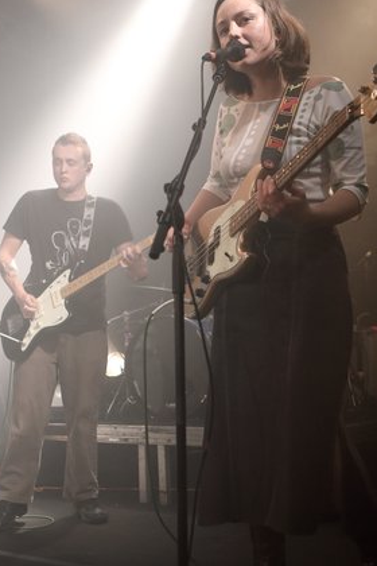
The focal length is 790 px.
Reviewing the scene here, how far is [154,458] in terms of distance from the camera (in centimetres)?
540

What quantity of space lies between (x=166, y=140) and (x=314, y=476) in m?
5.14

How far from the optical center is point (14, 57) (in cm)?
727

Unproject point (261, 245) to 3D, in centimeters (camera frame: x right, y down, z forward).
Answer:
(22, -11, 239)

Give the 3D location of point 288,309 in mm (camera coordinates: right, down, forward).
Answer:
(297, 78, 2317)

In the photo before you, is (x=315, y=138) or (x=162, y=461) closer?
(x=315, y=138)

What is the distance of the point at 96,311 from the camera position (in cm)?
449

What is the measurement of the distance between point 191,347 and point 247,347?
9.70 ft

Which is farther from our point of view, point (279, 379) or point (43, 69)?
point (43, 69)

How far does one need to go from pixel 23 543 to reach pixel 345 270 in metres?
2.43

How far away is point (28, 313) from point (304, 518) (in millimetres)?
2637

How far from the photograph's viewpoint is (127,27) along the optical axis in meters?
6.74

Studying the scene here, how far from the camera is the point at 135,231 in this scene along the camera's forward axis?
7.02 m

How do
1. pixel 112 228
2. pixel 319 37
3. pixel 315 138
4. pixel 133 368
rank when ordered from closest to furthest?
pixel 315 138 < pixel 112 228 < pixel 133 368 < pixel 319 37

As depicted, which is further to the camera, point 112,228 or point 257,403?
point 112,228

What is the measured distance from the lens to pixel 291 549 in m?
3.61

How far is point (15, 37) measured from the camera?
23.3 ft

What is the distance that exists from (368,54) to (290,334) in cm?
475

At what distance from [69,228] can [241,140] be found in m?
2.21

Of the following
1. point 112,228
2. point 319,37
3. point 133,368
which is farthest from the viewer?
point 319,37

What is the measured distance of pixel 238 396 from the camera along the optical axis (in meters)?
2.36

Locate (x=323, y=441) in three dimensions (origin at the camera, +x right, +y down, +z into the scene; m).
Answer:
(0.39, 0.46, 2.24)

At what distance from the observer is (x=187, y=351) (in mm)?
5401
